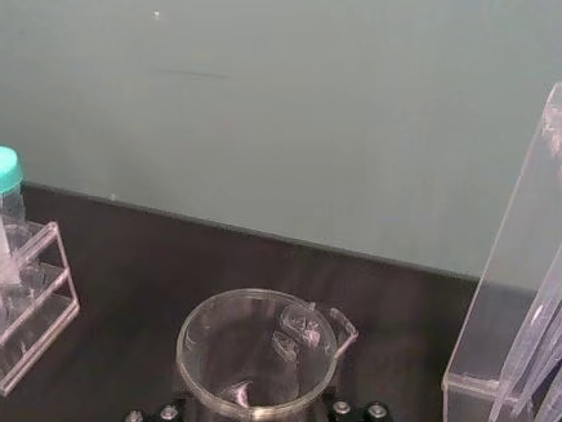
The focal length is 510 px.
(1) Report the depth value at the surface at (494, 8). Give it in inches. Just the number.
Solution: 24
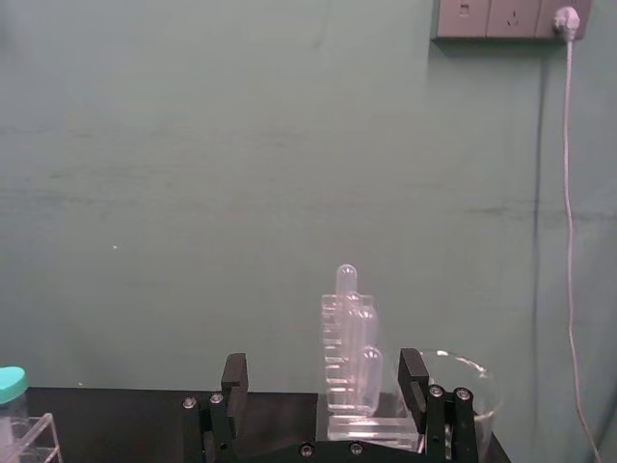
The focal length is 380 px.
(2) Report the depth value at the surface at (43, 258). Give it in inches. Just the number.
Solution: 32
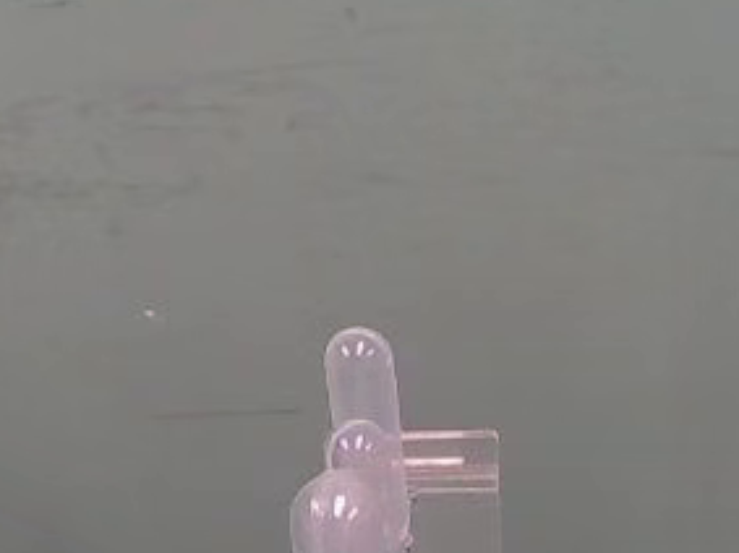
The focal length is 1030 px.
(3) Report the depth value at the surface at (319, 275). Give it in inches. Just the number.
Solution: 30
